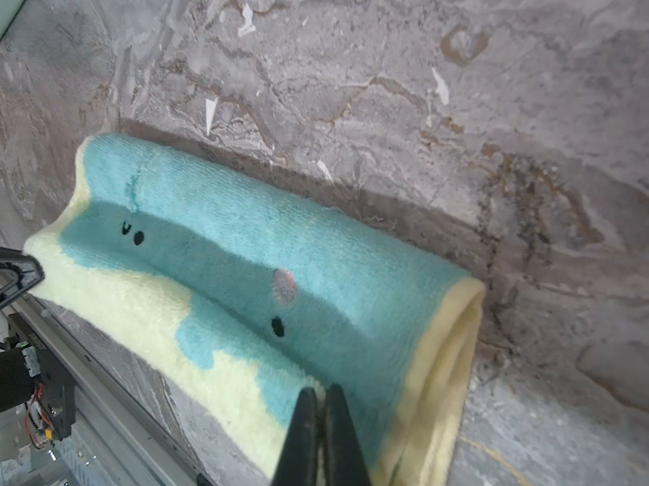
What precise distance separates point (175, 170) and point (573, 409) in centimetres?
19.0

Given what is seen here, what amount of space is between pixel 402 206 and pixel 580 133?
5.7 centimetres

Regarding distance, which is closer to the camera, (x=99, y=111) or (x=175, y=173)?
(x=175, y=173)

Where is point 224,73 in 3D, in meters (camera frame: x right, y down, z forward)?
(-0.053, -0.084, 0.167)

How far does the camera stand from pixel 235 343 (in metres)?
0.128

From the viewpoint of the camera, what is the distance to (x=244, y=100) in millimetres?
162

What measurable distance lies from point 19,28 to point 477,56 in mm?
455

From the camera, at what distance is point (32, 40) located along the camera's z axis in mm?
307

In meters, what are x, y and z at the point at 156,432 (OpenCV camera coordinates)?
(-0.138, 0.144, 0.277)

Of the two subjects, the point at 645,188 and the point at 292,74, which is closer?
the point at 645,188

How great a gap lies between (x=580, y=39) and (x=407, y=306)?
87 millimetres

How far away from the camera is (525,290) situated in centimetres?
10.7

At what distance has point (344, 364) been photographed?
0.116 meters

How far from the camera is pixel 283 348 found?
135 millimetres

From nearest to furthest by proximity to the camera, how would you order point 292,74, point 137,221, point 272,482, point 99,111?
point 272,482 < point 292,74 < point 137,221 < point 99,111

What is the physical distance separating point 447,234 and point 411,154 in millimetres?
30

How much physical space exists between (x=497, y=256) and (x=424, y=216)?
27mm

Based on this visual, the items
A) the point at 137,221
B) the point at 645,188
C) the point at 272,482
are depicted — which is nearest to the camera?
the point at 272,482

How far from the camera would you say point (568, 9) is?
3.50 inches

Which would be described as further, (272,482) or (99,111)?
(99,111)

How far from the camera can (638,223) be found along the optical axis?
0.090 metres

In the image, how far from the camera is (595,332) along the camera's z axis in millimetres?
99

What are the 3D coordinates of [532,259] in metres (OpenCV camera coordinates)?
(0.065, 0.005, 0.104)
